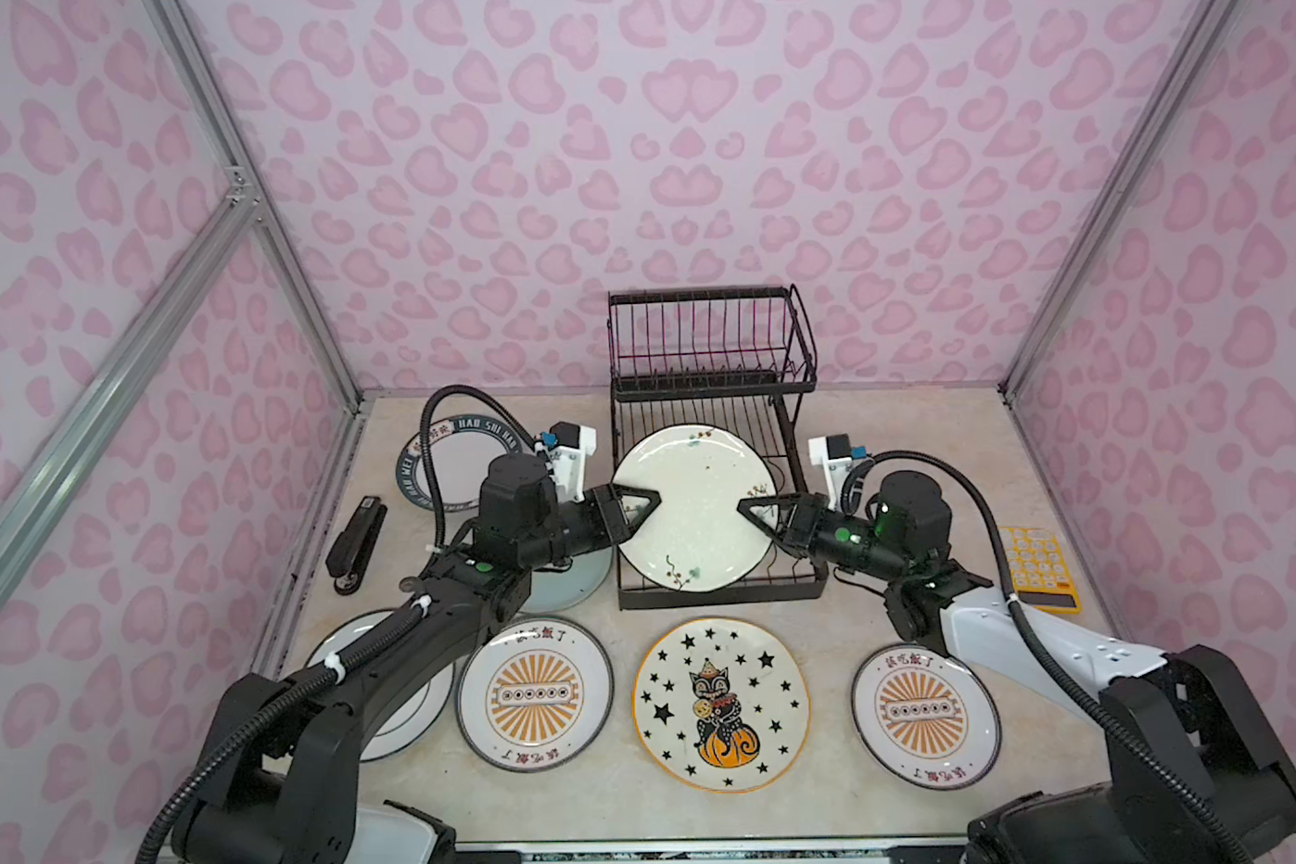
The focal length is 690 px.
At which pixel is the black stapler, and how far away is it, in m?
(348, 560), 0.969 m
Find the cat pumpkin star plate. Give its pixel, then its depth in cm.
(723, 705), 87.2 cm
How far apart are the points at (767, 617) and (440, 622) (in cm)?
52.3
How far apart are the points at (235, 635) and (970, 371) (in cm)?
124.9
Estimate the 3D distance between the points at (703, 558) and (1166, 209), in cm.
76.7
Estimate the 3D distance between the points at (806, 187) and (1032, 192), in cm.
32.1
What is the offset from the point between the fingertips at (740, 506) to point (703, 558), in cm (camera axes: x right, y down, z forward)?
-4.6, 5.7, -2.5
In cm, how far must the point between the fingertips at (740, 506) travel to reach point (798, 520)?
7.9
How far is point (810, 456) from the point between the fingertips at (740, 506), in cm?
10.1
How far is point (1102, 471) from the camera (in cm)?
104.8
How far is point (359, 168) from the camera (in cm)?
95.3
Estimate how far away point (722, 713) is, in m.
0.864
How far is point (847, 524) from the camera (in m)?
0.745
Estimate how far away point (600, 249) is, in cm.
105.8
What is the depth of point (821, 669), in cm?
90.5
